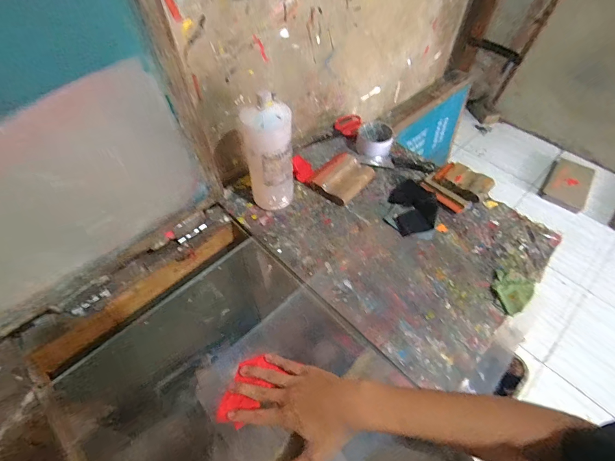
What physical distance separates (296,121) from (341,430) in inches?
24.55

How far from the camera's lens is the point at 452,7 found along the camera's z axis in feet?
2.998

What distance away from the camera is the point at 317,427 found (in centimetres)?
38.7

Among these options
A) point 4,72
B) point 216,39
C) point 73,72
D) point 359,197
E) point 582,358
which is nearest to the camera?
point 4,72

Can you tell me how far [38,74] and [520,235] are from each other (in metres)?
0.760

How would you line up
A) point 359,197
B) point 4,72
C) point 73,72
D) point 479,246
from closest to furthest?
point 4,72, point 73,72, point 479,246, point 359,197

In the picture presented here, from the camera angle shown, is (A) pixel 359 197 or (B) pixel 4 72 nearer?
(B) pixel 4 72

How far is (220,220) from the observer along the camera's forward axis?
659mm

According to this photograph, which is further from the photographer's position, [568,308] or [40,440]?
[568,308]

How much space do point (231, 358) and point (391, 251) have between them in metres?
0.336

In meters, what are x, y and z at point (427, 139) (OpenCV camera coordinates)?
(0.432, -0.328, 1.147)

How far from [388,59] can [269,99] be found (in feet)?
1.718

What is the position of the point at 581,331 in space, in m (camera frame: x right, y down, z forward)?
(1.008, 0.372, 1.173)

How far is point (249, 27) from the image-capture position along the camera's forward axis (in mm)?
531

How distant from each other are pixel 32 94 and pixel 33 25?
0.202ft

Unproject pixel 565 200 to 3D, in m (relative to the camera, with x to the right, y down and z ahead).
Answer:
(1.227, -0.144, 1.514)

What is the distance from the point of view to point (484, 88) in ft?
5.902

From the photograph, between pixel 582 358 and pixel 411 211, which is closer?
pixel 411 211

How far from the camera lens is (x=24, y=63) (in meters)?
0.295

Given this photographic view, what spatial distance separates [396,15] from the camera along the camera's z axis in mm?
772

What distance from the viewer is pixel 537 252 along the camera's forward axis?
23.60 inches

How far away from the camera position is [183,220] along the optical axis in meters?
0.575

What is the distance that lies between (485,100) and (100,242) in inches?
78.61
